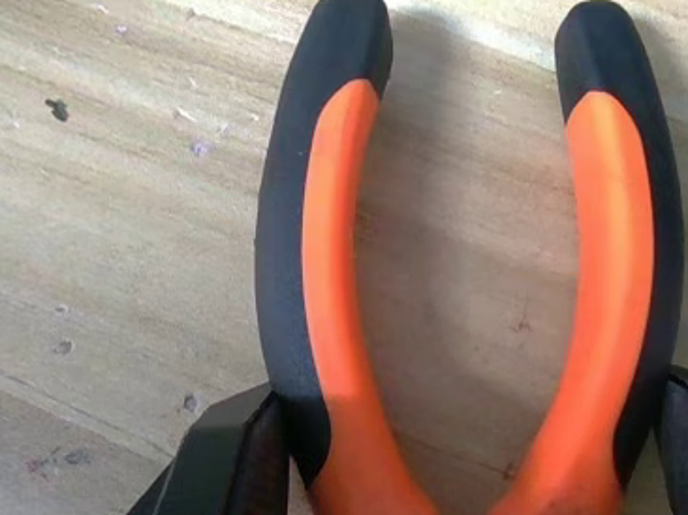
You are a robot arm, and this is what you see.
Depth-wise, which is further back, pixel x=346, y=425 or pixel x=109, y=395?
Pixel x=109, y=395
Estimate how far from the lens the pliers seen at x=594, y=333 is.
90 mm
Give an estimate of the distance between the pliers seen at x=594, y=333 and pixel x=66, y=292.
79 mm
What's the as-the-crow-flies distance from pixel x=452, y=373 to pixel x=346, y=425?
27 mm
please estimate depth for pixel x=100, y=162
123 mm
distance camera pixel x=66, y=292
117 mm
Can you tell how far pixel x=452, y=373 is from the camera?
108 mm
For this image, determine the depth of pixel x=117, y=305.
116 mm
